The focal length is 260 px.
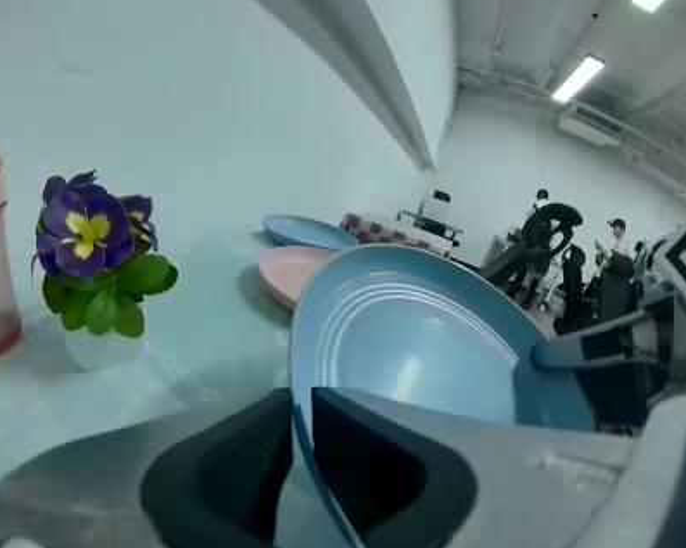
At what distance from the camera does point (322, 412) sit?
95mm

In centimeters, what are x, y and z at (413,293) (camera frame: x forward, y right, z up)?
(21.1, 5.7, -1.5)

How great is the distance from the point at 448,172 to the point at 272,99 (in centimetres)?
457.3

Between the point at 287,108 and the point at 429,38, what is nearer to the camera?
the point at 287,108

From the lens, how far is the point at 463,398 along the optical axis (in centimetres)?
18.4

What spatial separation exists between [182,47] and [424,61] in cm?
157.5

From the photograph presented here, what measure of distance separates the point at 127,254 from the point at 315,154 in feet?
3.093

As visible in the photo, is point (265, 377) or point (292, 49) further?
point (292, 49)

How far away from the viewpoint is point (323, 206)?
1.198 metres

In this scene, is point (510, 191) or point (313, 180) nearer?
point (313, 180)

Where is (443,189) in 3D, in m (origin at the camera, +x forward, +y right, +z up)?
(4.560, 1.850, 1.502)

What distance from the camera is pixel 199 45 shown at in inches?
14.09

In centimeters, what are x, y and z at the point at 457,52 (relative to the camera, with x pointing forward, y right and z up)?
(276.5, 166.2, 289.3)

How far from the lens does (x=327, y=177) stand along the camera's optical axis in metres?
1.108

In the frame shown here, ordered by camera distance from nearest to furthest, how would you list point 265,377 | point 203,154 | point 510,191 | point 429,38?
point 265,377 < point 203,154 < point 429,38 < point 510,191

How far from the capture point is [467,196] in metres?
4.468

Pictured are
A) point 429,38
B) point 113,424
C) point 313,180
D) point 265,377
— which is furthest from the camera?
point 429,38

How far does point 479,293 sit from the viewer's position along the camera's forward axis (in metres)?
0.230

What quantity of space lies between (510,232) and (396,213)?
272.1 cm

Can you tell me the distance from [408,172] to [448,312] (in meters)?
3.003

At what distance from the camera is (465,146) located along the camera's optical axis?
422.5cm

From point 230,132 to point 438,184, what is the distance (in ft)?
15.363

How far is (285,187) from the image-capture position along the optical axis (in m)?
0.851
